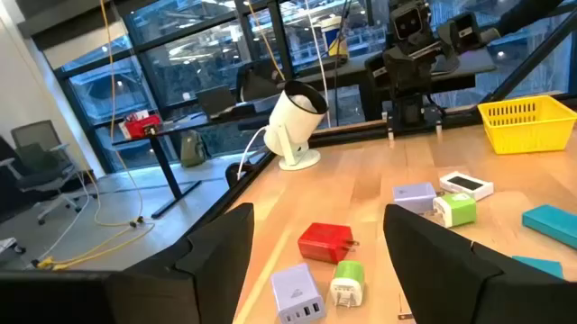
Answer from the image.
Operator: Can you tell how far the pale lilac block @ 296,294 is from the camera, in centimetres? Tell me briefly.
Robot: The pale lilac block @ 296,294 is at a depth of 29.0 cm.
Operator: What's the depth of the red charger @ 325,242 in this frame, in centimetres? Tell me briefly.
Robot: From the lens, the red charger @ 325,242 is about 35.7 cm away.
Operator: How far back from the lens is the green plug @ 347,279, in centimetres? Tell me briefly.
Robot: The green plug @ 347,279 is at a depth of 28.9 cm.
